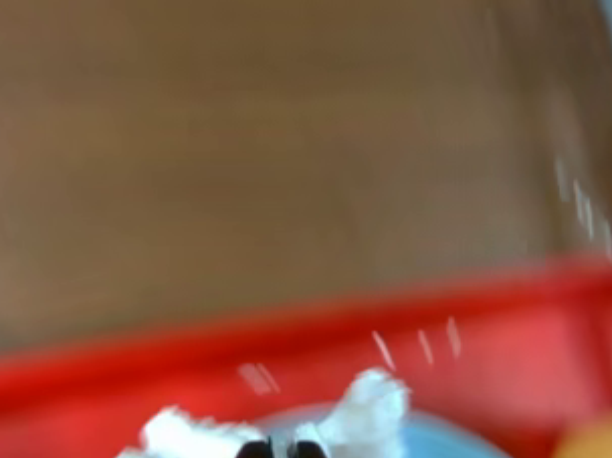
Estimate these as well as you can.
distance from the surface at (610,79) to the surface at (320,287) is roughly 7.5 inches
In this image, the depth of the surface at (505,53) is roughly 12.1 inches.
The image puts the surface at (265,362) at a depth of 8.7 inches.
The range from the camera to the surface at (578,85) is 12.4 inches.
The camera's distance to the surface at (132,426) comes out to 8.0 inches.
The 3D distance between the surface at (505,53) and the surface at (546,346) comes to 5.4 inches.
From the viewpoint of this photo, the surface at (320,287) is 9.5 inches away.
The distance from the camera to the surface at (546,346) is 10.3 inches.
